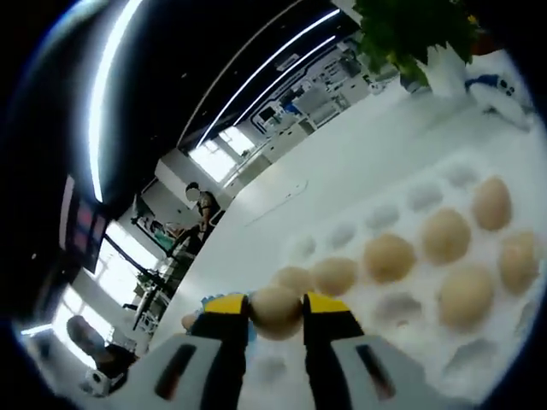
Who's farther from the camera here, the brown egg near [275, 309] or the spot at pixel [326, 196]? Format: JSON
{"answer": "spot at pixel [326, 196]"}
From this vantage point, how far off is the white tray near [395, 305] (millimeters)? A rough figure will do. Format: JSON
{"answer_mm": 94}
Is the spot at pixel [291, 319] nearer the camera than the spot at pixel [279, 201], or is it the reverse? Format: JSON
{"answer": "spot at pixel [291, 319]"}
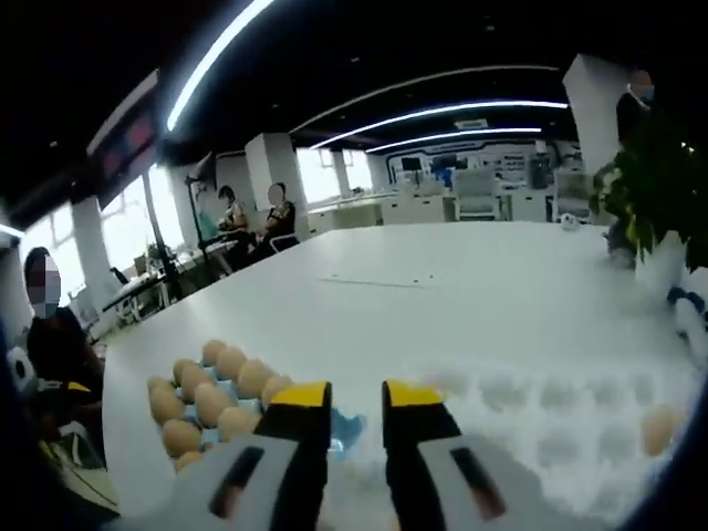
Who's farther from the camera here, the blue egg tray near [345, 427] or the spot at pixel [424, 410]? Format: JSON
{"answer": "blue egg tray near [345, 427]"}
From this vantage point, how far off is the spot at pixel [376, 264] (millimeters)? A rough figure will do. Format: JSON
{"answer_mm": 584}
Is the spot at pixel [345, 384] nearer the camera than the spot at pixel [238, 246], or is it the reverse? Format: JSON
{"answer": "spot at pixel [345, 384]"}
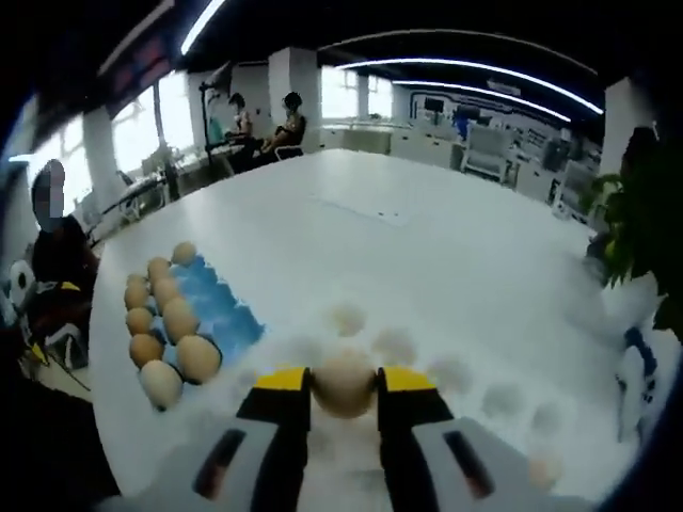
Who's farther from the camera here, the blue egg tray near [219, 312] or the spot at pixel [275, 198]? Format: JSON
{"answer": "spot at pixel [275, 198]"}
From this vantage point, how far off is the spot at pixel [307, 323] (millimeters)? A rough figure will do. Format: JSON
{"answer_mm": 191}
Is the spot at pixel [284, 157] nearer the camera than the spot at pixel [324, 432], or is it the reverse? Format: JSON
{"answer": "spot at pixel [324, 432]"}
